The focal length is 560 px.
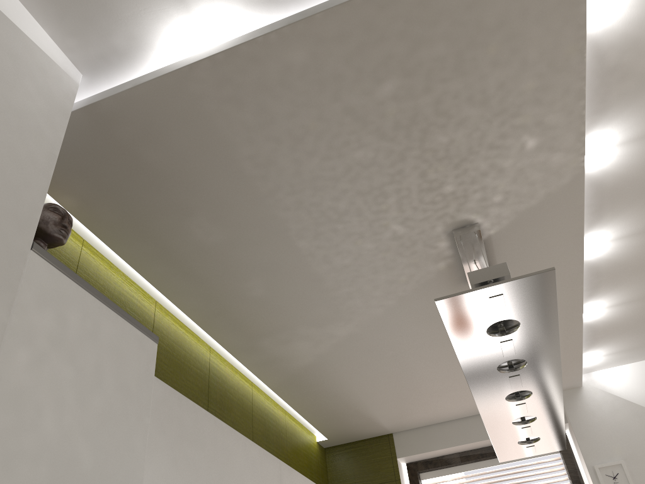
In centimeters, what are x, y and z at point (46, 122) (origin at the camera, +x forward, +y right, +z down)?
(152, -75, -32)

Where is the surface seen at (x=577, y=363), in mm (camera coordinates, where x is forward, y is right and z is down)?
(3600, 1646, 781)

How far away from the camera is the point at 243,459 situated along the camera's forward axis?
7.65 ft

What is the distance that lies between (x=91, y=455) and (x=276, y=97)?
1.14m

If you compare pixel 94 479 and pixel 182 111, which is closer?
pixel 94 479

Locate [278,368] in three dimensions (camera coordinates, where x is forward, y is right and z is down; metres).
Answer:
(3.26, -0.26, 0.74)

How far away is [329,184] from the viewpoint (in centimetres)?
211

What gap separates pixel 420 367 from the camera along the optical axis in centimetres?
343

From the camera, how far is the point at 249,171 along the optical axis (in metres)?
2.03

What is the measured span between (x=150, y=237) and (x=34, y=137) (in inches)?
33.3

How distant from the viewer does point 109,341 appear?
1505 mm

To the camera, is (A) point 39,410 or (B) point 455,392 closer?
(A) point 39,410

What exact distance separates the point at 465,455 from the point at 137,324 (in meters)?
3.30

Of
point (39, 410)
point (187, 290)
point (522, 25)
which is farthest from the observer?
point (187, 290)

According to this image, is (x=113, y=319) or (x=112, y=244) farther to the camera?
(x=112, y=244)

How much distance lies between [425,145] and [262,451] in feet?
5.04

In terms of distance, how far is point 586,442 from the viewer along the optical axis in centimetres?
371

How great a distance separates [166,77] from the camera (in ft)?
5.55

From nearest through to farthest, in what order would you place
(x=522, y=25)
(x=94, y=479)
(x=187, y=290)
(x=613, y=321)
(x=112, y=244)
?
(x=94, y=479), (x=522, y=25), (x=112, y=244), (x=187, y=290), (x=613, y=321)

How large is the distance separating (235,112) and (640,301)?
266 cm

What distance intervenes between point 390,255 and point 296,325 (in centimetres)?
70

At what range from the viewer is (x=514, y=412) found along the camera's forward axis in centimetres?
227

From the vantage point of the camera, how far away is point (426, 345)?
10.5ft
